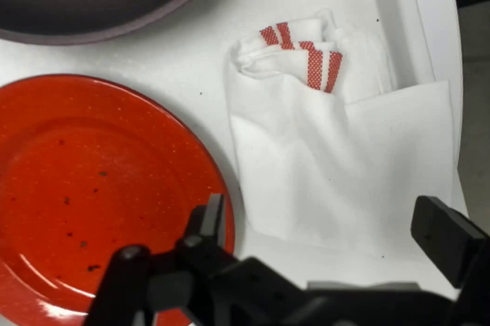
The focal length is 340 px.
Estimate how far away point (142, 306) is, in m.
0.088
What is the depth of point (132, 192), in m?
0.304
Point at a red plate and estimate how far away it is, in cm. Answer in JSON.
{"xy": [85, 171], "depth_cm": 30.0}
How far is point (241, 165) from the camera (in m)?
0.297
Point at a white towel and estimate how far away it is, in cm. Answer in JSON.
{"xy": [343, 140], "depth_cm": 29.0}
